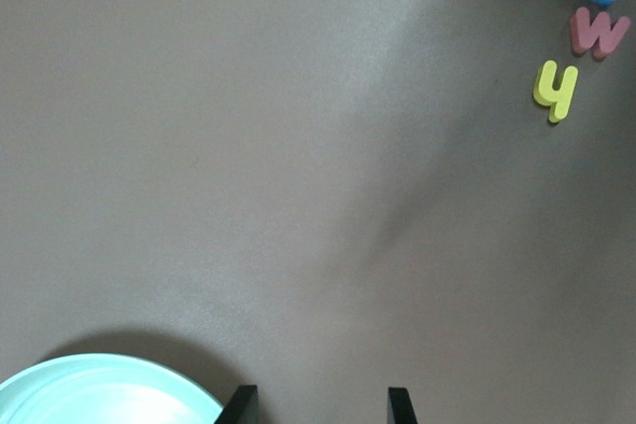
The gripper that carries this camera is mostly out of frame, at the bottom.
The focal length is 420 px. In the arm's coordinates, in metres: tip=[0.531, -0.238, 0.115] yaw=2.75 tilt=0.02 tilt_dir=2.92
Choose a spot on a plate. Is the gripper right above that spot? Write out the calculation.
Plate: at (68, 406)
Going straight down, the gripper lands at: (328, 339)
Offset right in the image ≈ -0.176 m
Offset up in the image ≈ -0.040 m
Image right, in the arm's axes = (cos(yaw), sin(yaw)) = (cos(2.75), sin(2.75)) = (-0.924, 0.382)
Image up, in the arm's axes = (-sin(yaw), cos(yaw)) = (-0.382, -0.924)
Move = offset right × image right + offset up × image up = -0.176 × (-0.924, 0.382) + (-0.040) × (-0.382, -0.924) = (0.178, -0.030) m
Target = tip + move = (0.531, -0.238) + (0.178, -0.030) = (0.709, -0.268) m
Distance to move = √(0.178² + (-0.030)²) = 0.181 m
Lined up (within 0.02 m)? 0.181 ≥ 0.02, so no
